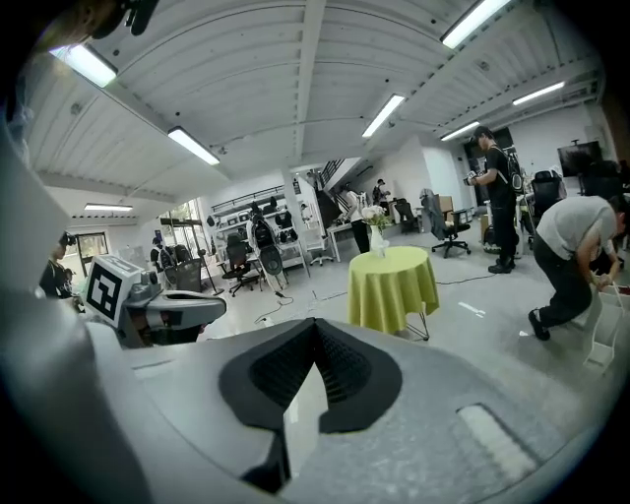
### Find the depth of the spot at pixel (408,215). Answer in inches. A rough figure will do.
151 inches

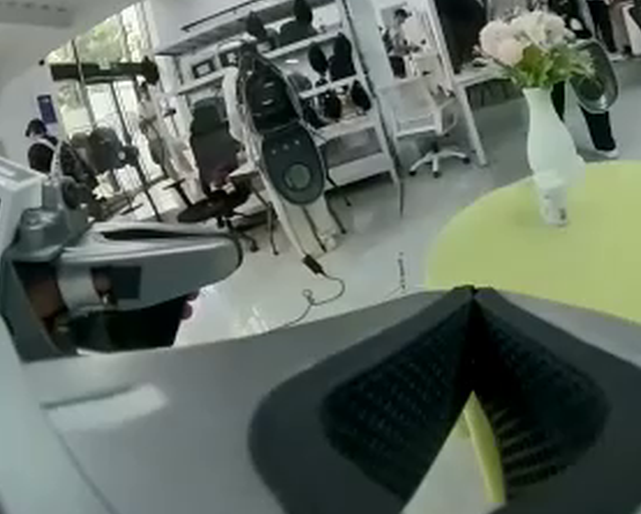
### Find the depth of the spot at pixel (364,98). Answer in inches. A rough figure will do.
109 inches

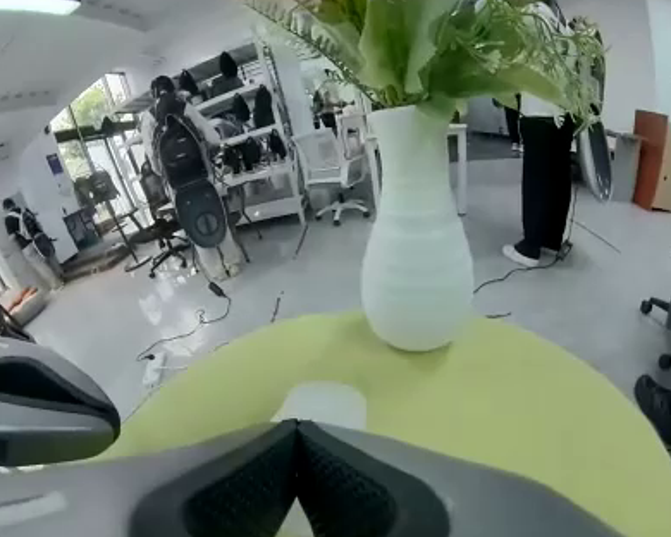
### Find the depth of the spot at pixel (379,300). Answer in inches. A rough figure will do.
9 inches

